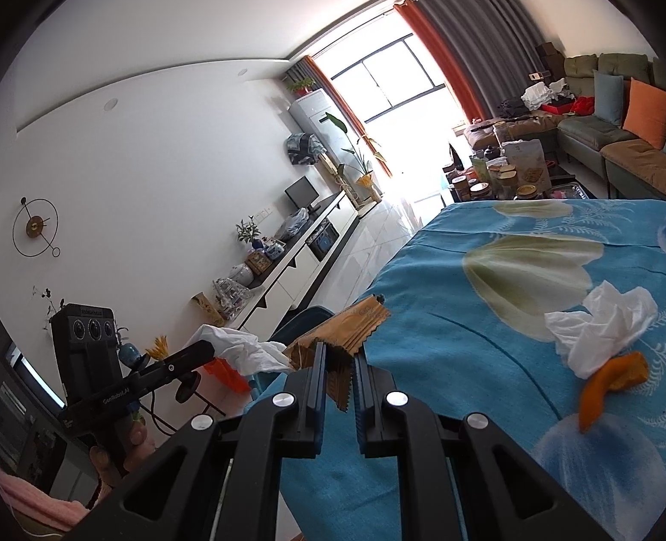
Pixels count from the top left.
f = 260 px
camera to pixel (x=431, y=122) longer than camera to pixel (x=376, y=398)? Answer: Yes
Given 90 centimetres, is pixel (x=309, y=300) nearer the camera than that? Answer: No
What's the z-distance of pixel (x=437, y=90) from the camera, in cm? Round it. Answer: 280 centimetres
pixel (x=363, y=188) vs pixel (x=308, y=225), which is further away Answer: Pixel (x=363, y=188)
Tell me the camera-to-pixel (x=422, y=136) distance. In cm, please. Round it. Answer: 336 centimetres
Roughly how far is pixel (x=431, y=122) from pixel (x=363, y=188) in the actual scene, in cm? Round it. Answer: 149 centimetres
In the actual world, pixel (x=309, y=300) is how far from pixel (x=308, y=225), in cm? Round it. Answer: 73 centimetres
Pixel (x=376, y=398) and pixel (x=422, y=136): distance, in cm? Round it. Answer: 407 centimetres
